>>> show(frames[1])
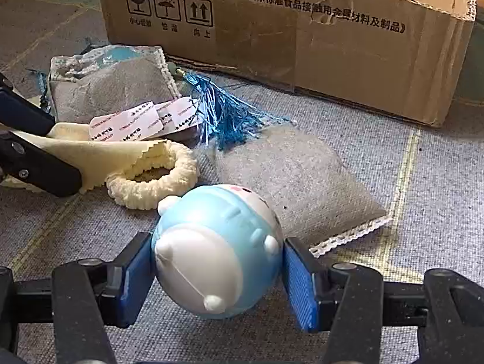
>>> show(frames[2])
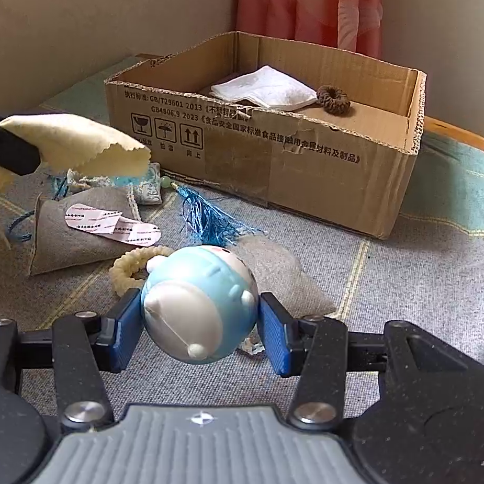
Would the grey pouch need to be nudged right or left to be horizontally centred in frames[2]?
Right
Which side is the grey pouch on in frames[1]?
Right
